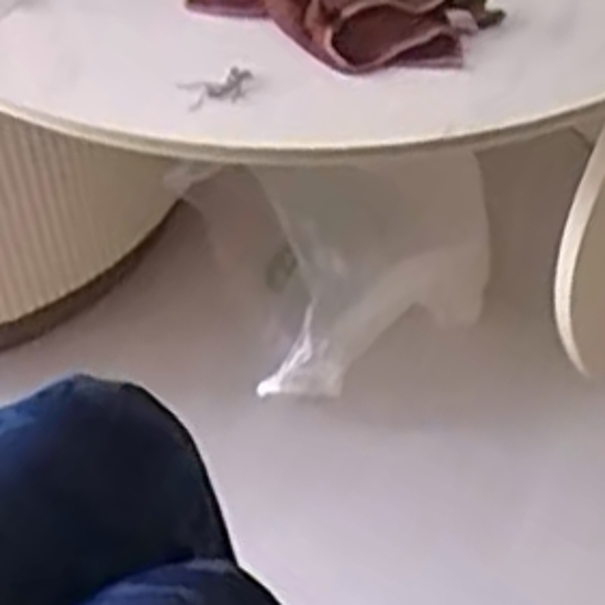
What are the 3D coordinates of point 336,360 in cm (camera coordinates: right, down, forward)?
(3.3, 5.5, 123.4)

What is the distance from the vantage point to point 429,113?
876 millimetres

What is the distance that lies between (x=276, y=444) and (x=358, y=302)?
156mm

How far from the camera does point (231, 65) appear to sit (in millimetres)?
919

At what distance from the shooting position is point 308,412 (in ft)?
4.075

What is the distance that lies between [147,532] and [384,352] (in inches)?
28.61

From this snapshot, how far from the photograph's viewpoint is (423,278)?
1.270 meters

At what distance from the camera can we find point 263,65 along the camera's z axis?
92.3 centimetres

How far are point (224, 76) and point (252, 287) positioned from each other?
50.4cm

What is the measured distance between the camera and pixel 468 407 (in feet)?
4.095

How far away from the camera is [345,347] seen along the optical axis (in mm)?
1248

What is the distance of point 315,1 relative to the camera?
92.6cm

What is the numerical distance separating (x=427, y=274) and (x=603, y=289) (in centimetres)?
18.3

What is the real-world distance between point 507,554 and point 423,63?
1.599 feet

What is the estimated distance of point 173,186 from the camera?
131.1cm

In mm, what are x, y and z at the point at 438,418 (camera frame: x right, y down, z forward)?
(129, 111, 1240)

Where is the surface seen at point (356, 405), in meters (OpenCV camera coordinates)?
(0.051, 0.098, 1.240)
